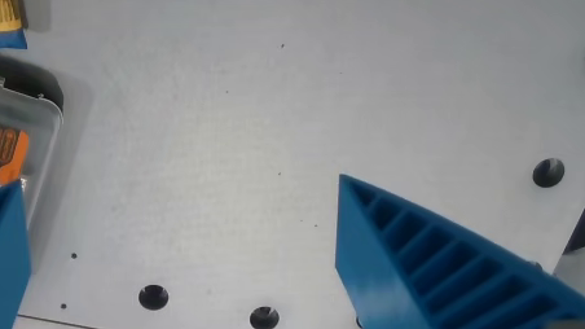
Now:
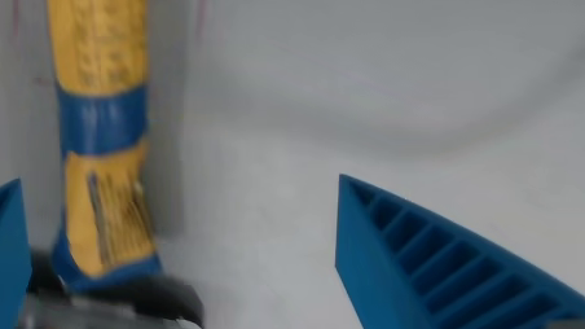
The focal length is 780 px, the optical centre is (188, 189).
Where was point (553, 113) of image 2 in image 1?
out of view
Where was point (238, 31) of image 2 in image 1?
out of view
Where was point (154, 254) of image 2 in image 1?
[20, 30]
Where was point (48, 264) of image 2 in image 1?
out of view
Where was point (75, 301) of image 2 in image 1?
out of view
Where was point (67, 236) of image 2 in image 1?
out of view
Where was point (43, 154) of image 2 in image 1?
out of view
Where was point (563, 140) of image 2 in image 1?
out of view
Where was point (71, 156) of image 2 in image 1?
out of view
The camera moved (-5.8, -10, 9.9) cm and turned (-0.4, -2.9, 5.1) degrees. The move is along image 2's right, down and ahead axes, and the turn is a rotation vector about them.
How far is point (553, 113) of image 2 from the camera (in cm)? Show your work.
Match in image 1: out of view, so can't triangulate
Estimated depth ~ 29.8 cm
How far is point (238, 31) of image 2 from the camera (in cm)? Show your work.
Match in image 1: out of view, so can't triangulate
Estimated depth ~ 28.4 cm
